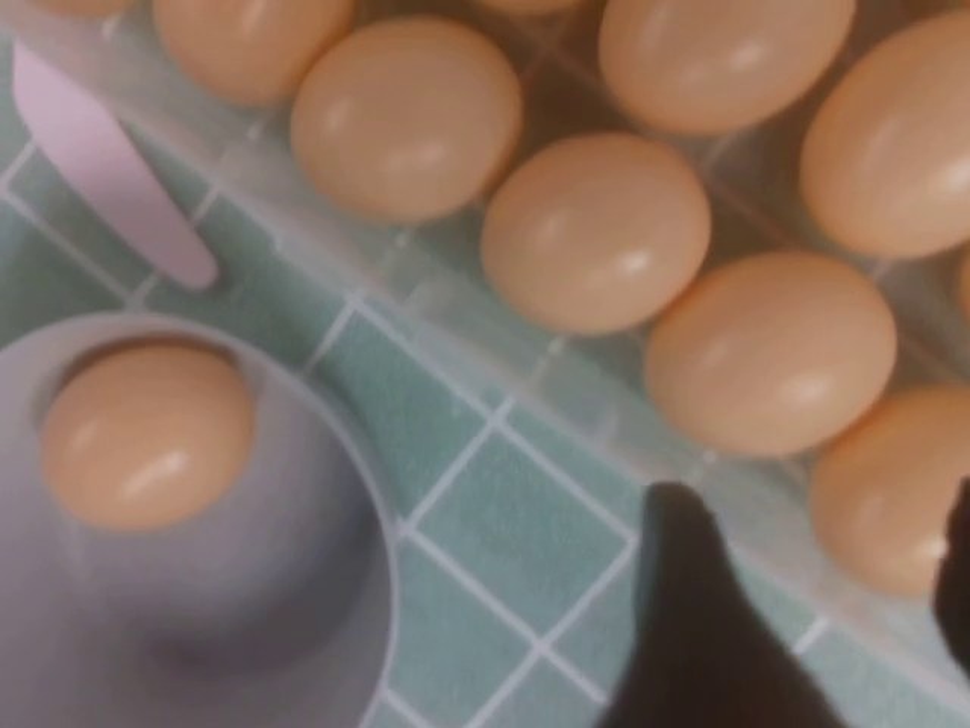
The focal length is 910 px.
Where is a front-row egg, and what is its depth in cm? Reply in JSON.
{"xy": [885, 486], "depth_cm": 19.4}
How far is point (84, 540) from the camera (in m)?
0.258
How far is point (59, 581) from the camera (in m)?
0.253
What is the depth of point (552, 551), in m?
0.244
